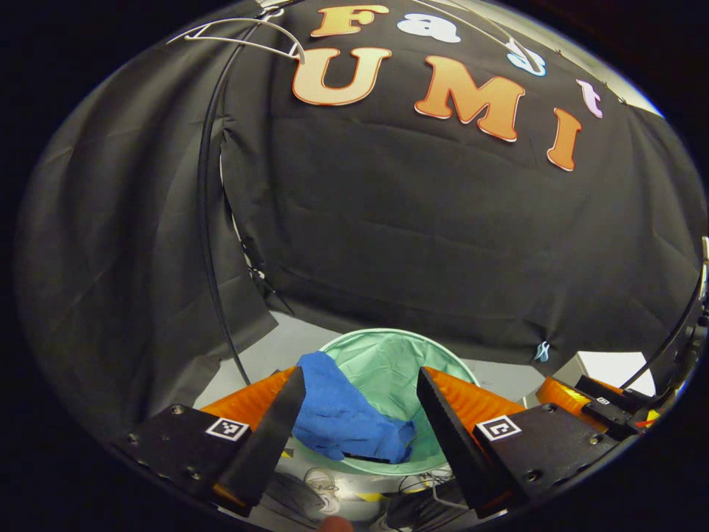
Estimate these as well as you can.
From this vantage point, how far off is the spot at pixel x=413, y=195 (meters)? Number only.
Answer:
0.703
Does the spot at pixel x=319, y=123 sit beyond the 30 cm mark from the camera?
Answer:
Yes.
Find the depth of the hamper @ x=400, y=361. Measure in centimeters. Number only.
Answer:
56.9
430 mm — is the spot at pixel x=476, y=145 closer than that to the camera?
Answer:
No.
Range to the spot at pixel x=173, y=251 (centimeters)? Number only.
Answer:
62.2
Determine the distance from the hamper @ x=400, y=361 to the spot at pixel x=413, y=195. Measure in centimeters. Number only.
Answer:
56.3
